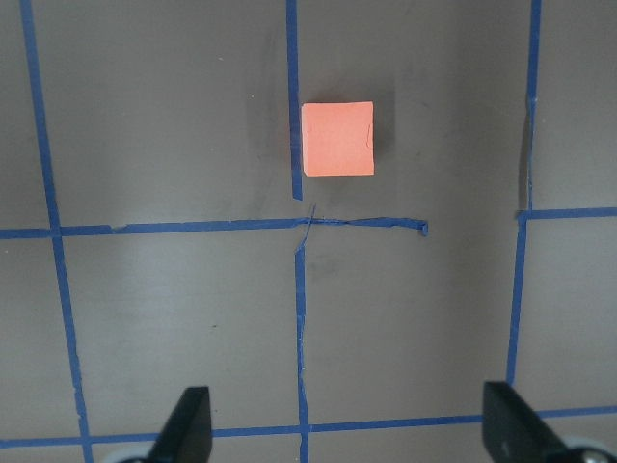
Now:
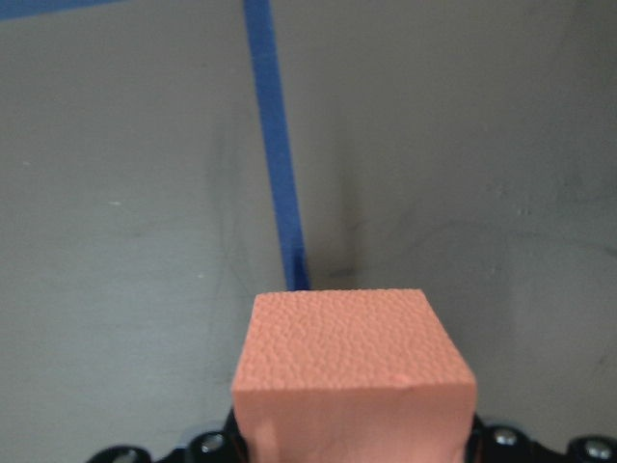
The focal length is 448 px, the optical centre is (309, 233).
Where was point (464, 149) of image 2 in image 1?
[358, 50]
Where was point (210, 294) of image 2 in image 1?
[235, 107]
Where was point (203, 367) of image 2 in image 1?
[227, 144]
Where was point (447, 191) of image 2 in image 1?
[350, 69]
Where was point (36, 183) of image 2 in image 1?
[158, 40]
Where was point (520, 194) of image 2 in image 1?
[381, 75]
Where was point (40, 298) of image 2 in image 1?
[150, 99]
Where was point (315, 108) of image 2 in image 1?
[295, 22]
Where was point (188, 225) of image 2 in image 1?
[229, 70]
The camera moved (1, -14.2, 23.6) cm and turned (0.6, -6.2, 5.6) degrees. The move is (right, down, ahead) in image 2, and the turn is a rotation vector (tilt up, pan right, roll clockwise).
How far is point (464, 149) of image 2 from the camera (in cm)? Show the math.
Match in image 1: (358, 50)
Lens distortion: small
With the camera's turn undone = (358, 50) rotated by (-0.6, 6.2, -5.6) degrees = (389, 46)
Shift in y = 46 - 149 = -103 px
Pixels from centre = 46 - 233 = -187 px
Depth = (focal length × move down - pixels from centre × move ahead) / shift = (448 × (-14.2) - (-187) × 23.6) / (-103) = (-6361.6 - (-4413.2)) / (-103) = -1948.4 / (-103) = 18.9 cm
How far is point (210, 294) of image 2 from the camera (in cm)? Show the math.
Match in image 1: (235, 107)
Lens distortion: small
With the camera's turn undone = (235, 107) rotated by (-0.6, 6.2, -5.6) degrees = (273, 119)
Shift in y = 119 - 294 = -175 px
Pixels from centre = 119 - 233 = -114 px
Depth = (focal length × move down - pixels from centre × move ahead) / shift = (448 × (-14.2) - (-114) × 23.6) / (-175) = (-6361.6 - (-2690.4)) / (-175) = -3671.2 / (-175) = 21.0 cm
